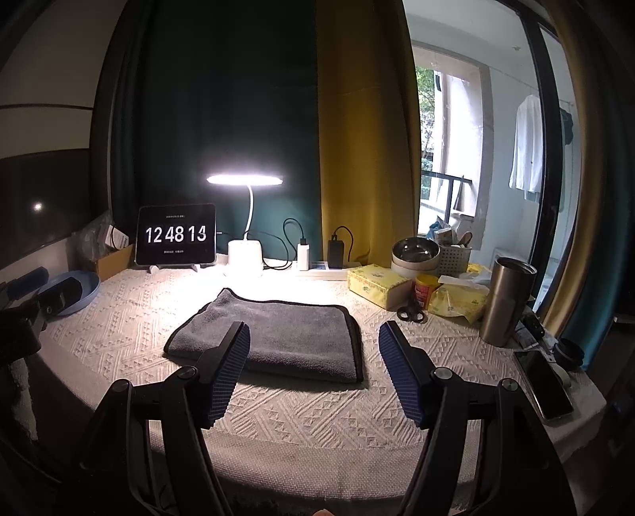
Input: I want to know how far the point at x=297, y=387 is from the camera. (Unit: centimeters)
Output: about 29.5 cm
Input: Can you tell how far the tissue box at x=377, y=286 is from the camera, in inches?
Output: about 19.6 in
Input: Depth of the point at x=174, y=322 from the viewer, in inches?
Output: about 15.7 in
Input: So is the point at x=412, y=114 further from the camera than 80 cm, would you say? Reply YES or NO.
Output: NO
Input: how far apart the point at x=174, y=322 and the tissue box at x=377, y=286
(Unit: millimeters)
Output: about 412 mm
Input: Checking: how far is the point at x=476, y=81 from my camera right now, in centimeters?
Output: about 152.8 cm
